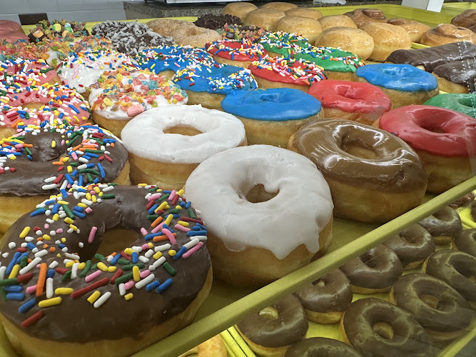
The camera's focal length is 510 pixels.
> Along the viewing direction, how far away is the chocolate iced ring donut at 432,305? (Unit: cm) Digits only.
42.9
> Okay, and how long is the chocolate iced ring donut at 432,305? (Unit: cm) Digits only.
6.9
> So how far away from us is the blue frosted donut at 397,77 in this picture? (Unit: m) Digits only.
0.600
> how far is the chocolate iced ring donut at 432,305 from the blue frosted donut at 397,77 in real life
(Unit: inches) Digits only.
11.2
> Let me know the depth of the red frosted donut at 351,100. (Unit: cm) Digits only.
52.7
